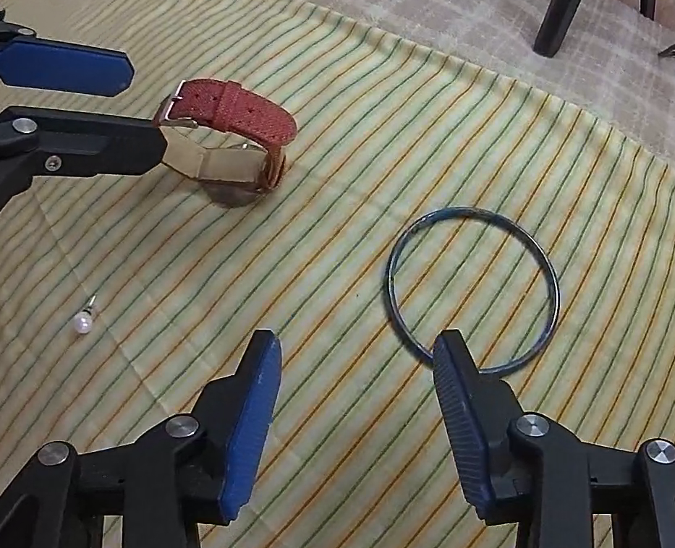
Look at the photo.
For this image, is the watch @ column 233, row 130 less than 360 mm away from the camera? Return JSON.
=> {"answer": true}
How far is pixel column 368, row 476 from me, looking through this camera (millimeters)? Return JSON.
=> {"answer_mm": 141}
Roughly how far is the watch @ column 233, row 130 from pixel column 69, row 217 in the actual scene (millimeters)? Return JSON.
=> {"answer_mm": 103}
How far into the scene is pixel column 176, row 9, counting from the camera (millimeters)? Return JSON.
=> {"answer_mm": 240}
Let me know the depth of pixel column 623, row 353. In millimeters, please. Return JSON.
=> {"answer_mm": 149}
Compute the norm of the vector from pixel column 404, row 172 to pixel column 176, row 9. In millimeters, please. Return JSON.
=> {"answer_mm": 194}
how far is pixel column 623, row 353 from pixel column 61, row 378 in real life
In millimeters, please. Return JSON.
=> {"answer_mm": 228}
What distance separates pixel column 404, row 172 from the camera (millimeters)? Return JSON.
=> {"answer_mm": 185}
